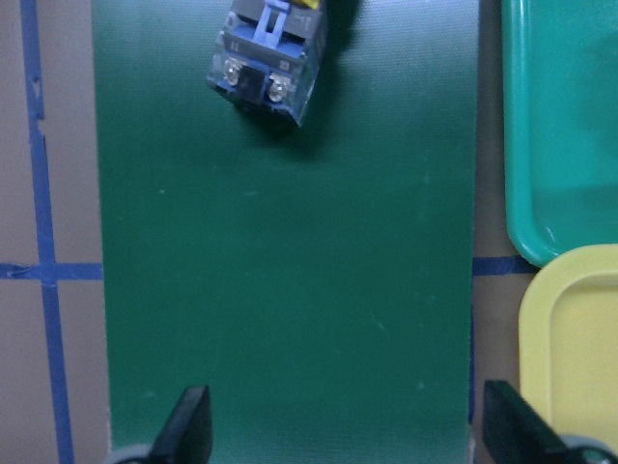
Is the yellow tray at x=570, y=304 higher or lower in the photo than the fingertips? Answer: higher
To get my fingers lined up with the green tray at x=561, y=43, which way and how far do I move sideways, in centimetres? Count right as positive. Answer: 11.5
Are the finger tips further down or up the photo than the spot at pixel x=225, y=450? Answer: up
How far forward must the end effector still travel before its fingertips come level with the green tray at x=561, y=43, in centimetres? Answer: 7.9
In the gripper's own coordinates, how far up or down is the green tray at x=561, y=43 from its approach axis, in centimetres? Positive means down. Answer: -14.8
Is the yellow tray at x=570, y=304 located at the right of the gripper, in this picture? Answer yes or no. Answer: yes
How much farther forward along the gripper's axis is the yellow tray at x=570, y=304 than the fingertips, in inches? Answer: 3.0
